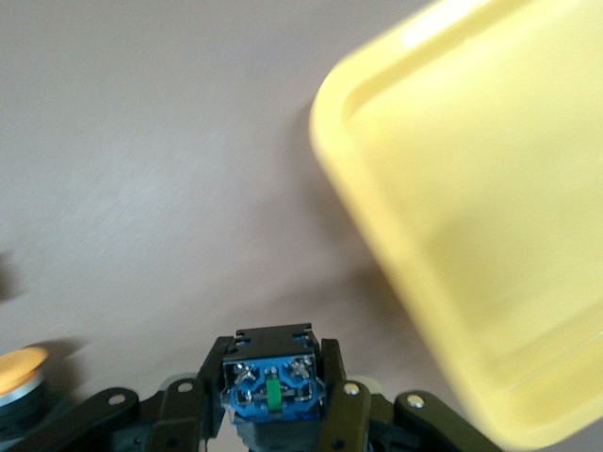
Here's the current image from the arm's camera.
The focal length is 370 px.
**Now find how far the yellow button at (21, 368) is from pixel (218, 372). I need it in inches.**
6.0

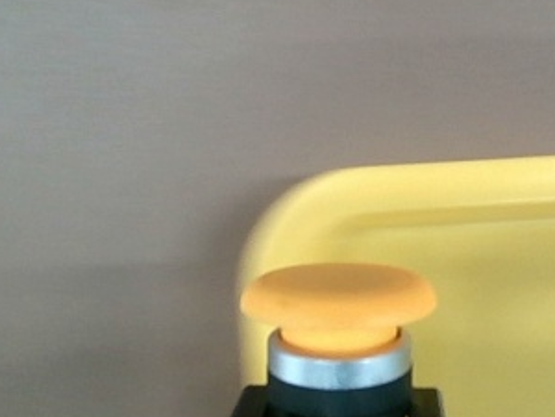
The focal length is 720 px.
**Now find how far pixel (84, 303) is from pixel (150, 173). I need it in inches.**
1.9

